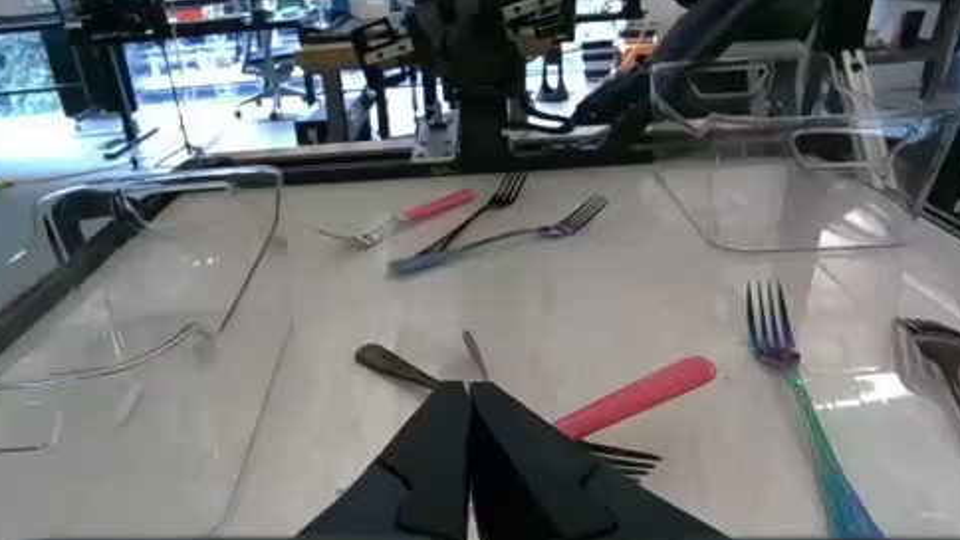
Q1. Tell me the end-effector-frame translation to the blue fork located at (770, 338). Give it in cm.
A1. The fingertips will meet the blue fork located at (770, 338) after a gripper-frame move of 25.0cm right, 12.8cm down and 32.3cm forward.

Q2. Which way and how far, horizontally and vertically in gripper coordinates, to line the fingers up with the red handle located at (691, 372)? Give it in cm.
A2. The sideways and vertical offset from the gripper's axis to the red handle located at (691, 372) is 14.0cm right and 9.7cm down.

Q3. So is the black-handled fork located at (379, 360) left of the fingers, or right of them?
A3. To grasp the black-handled fork located at (379, 360), the jaws have to slide left.

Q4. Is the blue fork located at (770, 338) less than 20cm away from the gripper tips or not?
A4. no

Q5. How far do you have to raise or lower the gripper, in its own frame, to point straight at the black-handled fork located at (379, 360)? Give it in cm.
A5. In the gripper's own frame, the vertical correction needed to align with the black-handled fork located at (379, 360) is 12.3cm down.

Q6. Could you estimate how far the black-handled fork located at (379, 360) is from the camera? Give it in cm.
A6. The black-handled fork located at (379, 360) has a depth from the camera of 41.3cm.

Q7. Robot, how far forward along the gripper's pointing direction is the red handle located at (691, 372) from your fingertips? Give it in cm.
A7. The forward offset of the red handle located at (691, 372) from the gripper's fingertips along the approach axis is 20.8cm.

